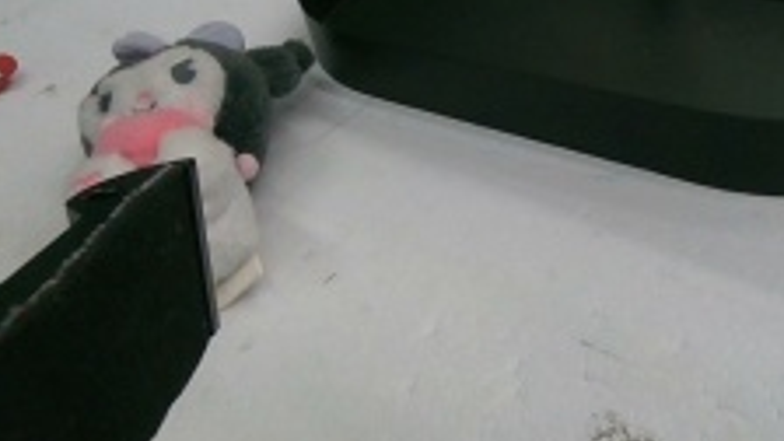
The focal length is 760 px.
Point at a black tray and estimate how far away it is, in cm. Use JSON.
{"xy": [743, 54], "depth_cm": 31.0}
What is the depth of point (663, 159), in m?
0.255
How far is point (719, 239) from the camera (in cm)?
23.2
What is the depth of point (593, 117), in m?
0.261
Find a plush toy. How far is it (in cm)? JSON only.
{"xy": [176, 106], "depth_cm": 24.5}
